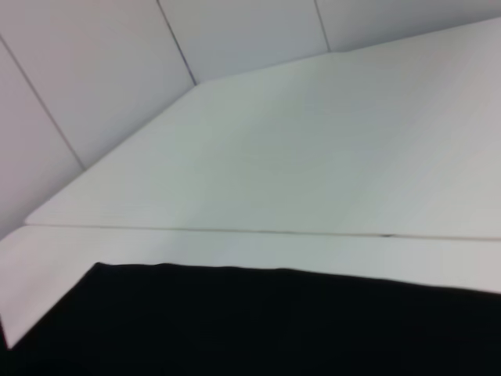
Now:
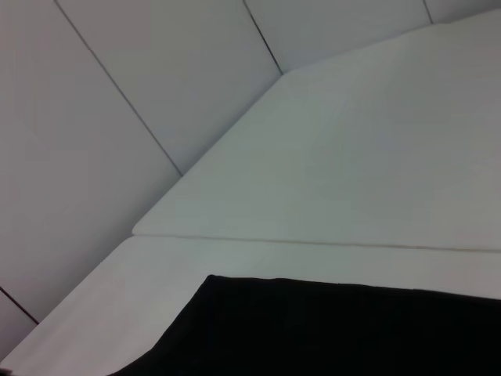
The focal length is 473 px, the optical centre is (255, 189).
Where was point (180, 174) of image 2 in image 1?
[83, 168]
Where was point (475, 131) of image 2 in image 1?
[348, 144]
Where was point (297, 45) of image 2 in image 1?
[211, 57]
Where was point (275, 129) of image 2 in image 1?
[181, 133]
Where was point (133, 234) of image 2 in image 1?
[25, 224]
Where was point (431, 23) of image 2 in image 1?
[329, 51]
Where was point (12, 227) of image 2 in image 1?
out of view
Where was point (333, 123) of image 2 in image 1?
[234, 130]
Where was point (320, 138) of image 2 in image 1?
[221, 143]
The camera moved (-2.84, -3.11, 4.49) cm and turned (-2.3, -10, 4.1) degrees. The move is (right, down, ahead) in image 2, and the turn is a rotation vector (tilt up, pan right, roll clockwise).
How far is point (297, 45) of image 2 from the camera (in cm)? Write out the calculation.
Match in image 1: (211, 57)
Lens distortion: small
Corrected for the turn = (211, 57) rotated by (2.3, 10, -4.1) degrees = (284, 37)
Disparity in x = 284 - 297 = -13 px
Pixels from centre = 284 - 255 = 29 px
Depth = (focal length · move right - pixels from centre · move ahead) / disparity = (473 · (-2.84) - 29 · 4.49) / (-13) = (-1343.32 - 130.21) / (-13) = -1473.53 / (-13) = 113.3 cm
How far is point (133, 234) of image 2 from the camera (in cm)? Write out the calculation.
Match in image 1: (25, 224)
Lens distortion: small
Corrected for the turn = (25, 224) rotated by (2.3, 10, -4.1) degrees = (123, 216)
Disparity in y = 216 - 234 = -18 px
Pixels from centre = 216 - 189 = 27 px
Depth = (focal length · move down - pixels from centre · move ahead) / disparity = (473 · (-3.11) - 27 · 4.49) / (-18) = (-1471.03 - 121.23) / (-18) = -1592.26 / (-18) = 88.5 cm
